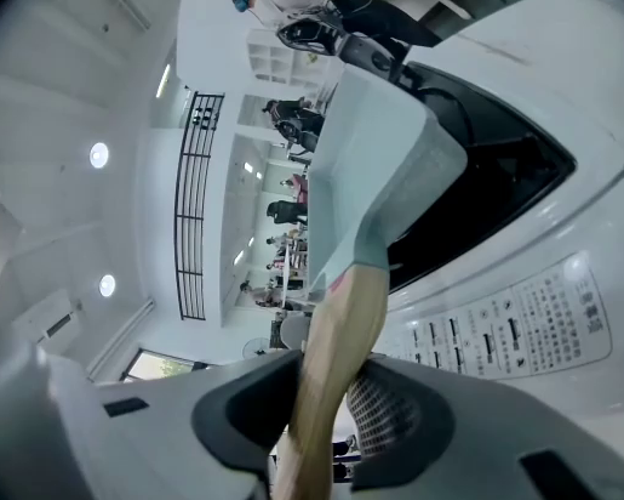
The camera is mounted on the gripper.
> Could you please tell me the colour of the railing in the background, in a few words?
Black
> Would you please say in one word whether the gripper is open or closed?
Closed
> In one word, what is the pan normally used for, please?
Cooking
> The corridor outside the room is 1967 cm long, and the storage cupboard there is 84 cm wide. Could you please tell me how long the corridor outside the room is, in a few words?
1967 cm
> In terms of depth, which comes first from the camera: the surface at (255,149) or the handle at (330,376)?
The handle at (330,376)
